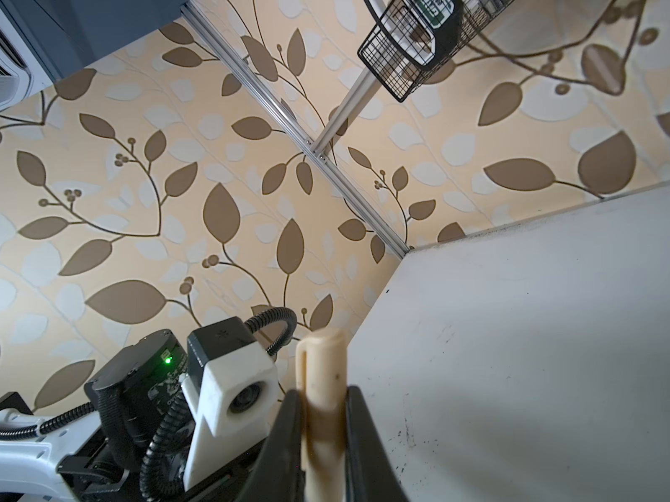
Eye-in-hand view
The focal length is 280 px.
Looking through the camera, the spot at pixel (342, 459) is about 6.7 centimetres away.
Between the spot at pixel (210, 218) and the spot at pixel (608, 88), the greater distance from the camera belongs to the spot at pixel (210, 218).
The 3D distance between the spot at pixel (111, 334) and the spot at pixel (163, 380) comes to 56.7 centimetres.
